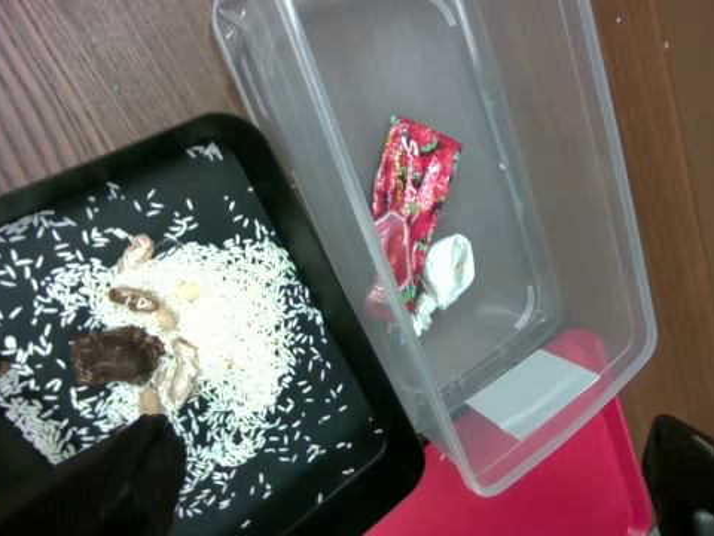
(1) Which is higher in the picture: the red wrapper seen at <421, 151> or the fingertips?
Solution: the red wrapper seen at <421, 151>
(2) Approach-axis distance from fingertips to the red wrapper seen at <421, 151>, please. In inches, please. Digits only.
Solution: 10.4
